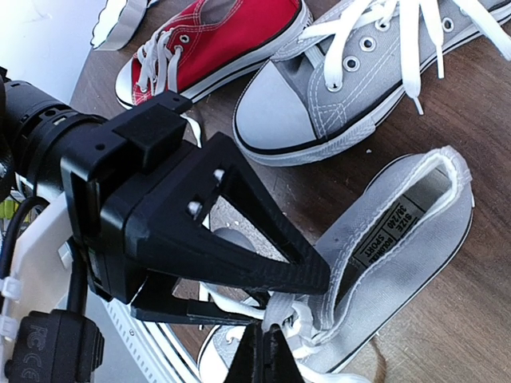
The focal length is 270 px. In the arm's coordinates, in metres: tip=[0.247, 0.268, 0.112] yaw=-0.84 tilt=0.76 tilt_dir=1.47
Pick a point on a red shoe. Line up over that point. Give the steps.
Red shoe: at (219, 40)
Spot straight below the gripper: (295, 314)
Gap right in the image ≈ -0.073 m
Gap up in the image ≈ 0.191 m
Image right, in the arm's axes = (cos(yaw), sin(yaw)) = (cos(-0.84), sin(-0.84)) = (0.667, -0.745)
Image up, in the arm's axes = (-sin(yaw), cos(yaw)) = (0.745, 0.667)
Move = gap right * image right + gap up * image up = -0.073 * (0.667, -0.745) + 0.191 * (0.745, 0.667) = (0.094, 0.182) m
Target = tip + move = (0.247, 0.268) + (0.094, 0.182) = (0.341, 0.450) m
Distance to move = sqrt(0.094^2 + 0.182^2) = 0.205 m
Lined up already (within 0.02 m)? 0.205 >= 0.02, so no
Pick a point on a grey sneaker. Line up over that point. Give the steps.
Grey sneaker: at (380, 261)
Spot straight below the gripper: (295, 314)
Gap right in the image ≈ 0.034 m
Gap up in the image ≈ 0.022 m
Image right, in the arm's axes = (cos(yaw), sin(yaw)) = (cos(-0.84), sin(-0.84)) = (0.667, -0.745)
Image up, in the arm's axes = (-sin(yaw), cos(yaw)) = (0.745, 0.667)
Move = gap right * image right + gap up * image up = 0.034 * (0.667, -0.745) + 0.022 * (0.745, 0.667) = (0.039, -0.011) m
Target = tip + move = (0.247, 0.268) + (0.039, -0.011) = (0.286, 0.257) m
Distance to move = sqrt(0.039^2 + (-0.011)^2) = 0.041 m
Lined up already (within 0.02 m)? 0.041 >= 0.02, so no
